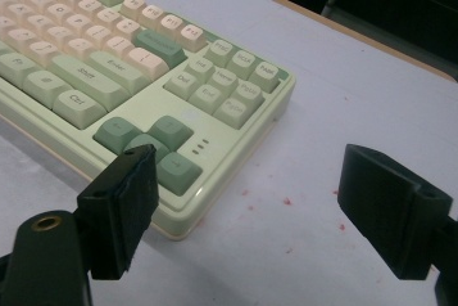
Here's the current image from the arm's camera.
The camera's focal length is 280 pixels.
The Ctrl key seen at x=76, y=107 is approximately 22 mm in width.
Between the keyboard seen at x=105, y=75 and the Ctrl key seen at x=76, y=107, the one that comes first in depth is the Ctrl key.
